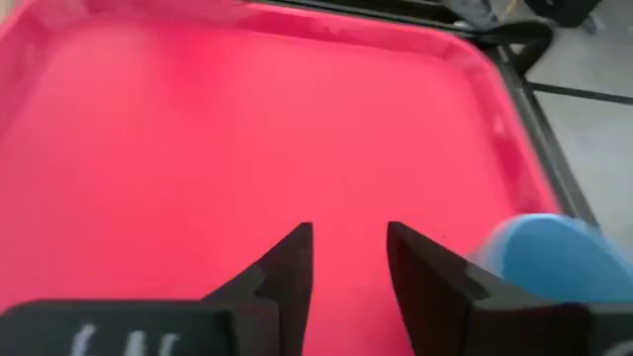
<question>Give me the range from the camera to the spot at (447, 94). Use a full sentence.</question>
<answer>The spot at (447, 94) lies at roughly 33.5 cm from the camera.</answer>
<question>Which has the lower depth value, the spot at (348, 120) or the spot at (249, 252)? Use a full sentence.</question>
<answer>Of the two, the spot at (348, 120) and the spot at (249, 252), the one nearest the camera is the spot at (249, 252).</answer>
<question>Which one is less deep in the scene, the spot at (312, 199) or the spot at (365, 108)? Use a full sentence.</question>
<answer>Comparing how far the spot at (312, 199) and the spot at (365, 108) are from the camera, the nearer is the spot at (312, 199).</answer>
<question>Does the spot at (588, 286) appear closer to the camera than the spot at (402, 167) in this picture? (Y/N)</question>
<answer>Y</answer>
